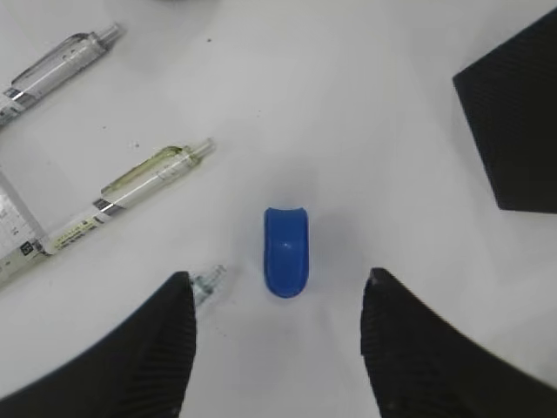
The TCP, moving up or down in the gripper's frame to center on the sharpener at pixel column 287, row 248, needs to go 2.4 cm down.
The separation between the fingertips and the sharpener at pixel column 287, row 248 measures 6.1 cm.
